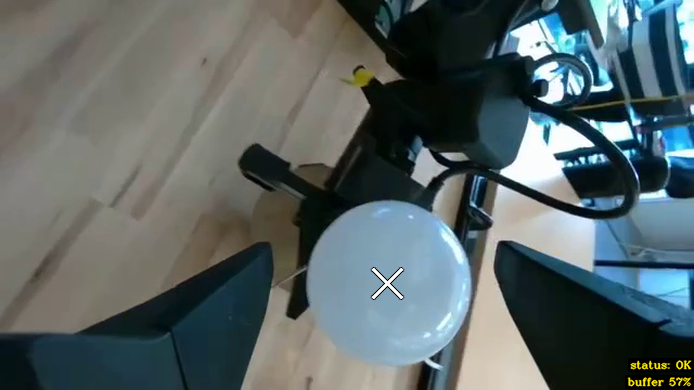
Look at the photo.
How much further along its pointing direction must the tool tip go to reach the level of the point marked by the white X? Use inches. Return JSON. {"answer_in": 0.7}
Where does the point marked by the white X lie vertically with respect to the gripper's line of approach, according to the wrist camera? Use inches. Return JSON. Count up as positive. {"up_in": -0.9}
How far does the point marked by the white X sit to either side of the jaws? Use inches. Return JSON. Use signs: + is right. {"right_in": 0.1}
